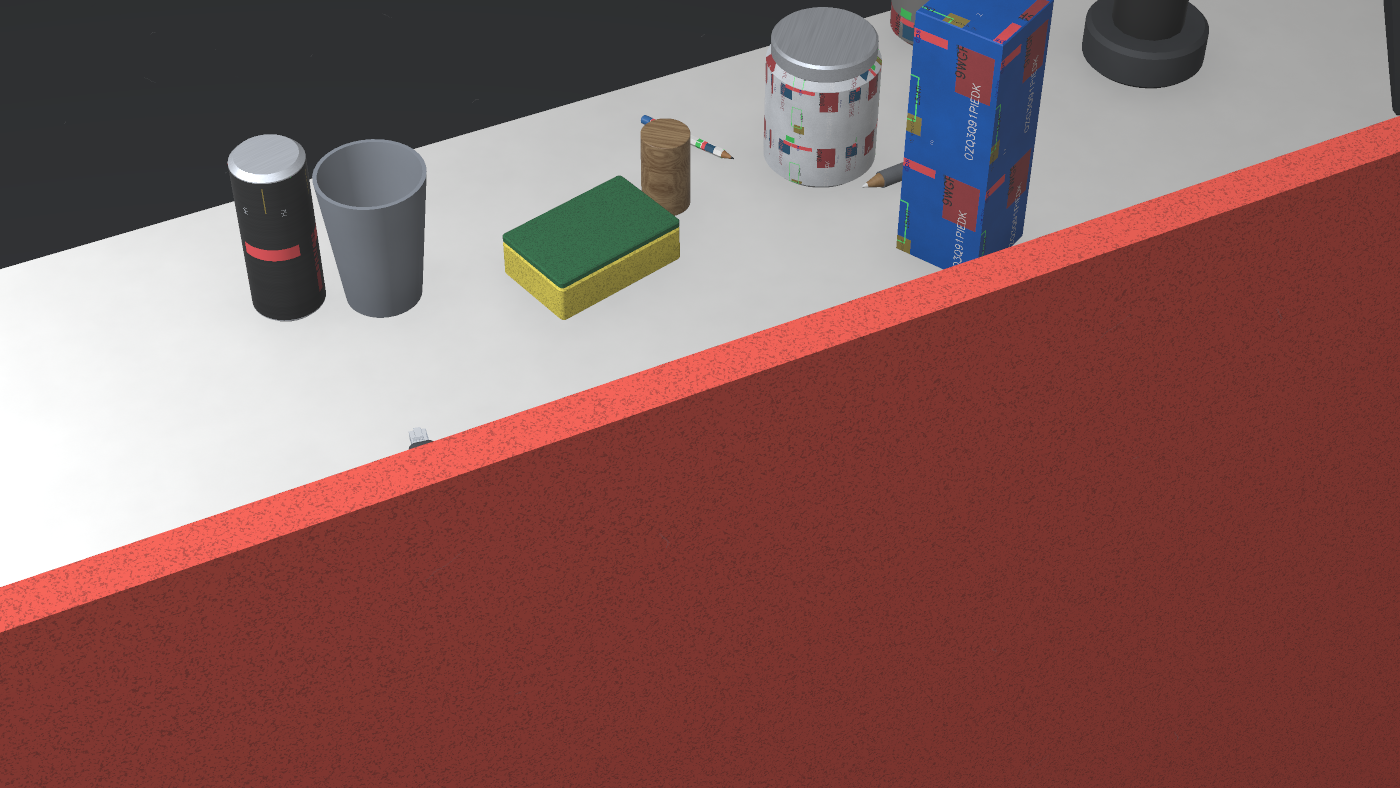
(1) distance the cylinder seen at column 666, row 163 and the cup seen at column 376, row 234
Answer in feet.
Solution: 0.8 feet
(2) From the camera, how far is the cylinder seen at column 666, row 163 (feet)?
Solution: 5.5 feet
(3) Not the pixel distance, the real one: how far is the can seen at column 277, row 227 from the surface at column 431, row 458 (feet)?
Solution: 2.5 feet
